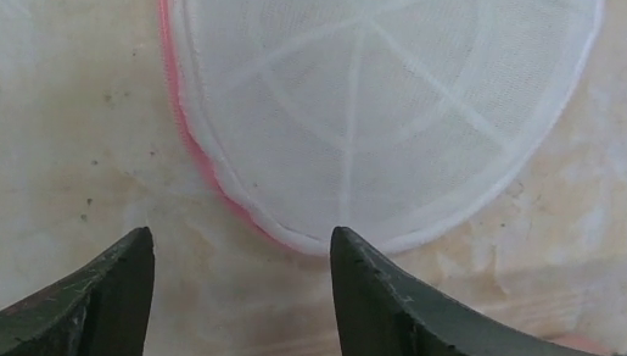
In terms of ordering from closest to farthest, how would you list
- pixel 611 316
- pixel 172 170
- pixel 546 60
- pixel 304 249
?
pixel 172 170 < pixel 304 249 < pixel 546 60 < pixel 611 316

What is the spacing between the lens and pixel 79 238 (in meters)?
0.16

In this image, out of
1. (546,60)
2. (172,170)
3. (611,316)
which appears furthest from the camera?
(611,316)

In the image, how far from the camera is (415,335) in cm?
8.2

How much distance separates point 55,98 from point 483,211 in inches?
6.63

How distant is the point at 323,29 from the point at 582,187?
0.463ft

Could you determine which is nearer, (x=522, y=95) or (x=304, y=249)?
(x=304, y=249)

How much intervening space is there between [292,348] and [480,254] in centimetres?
8.8

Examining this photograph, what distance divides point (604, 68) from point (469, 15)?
0.235ft

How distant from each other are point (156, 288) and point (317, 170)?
7.0 centimetres

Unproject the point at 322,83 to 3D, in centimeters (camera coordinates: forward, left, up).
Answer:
(18.1, -0.2, 3.2)

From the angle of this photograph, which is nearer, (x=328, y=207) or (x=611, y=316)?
(x=328, y=207)

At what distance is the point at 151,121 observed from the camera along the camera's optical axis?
162 mm

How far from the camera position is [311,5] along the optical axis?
0.566ft

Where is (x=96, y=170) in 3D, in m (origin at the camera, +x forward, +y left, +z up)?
(0.159, 0.068, 0.002)

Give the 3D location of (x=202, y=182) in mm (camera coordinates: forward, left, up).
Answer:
(174, 37, -1)

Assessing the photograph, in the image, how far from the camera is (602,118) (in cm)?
23.6

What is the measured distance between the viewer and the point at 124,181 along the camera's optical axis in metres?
0.16

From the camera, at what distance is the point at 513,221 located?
23.2 centimetres

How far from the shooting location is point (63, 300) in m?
0.09

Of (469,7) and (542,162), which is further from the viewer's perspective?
(542,162)

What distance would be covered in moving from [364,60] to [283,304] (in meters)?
0.09

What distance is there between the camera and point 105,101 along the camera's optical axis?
15.5 centimetres
